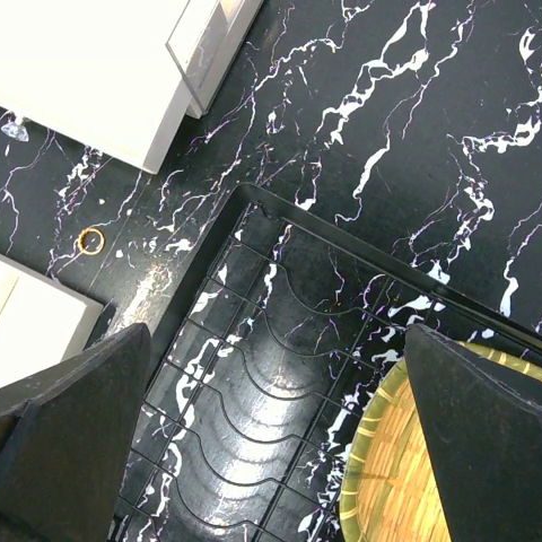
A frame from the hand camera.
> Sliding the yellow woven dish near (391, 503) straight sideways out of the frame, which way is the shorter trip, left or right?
Right.
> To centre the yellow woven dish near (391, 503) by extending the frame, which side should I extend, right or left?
Right.
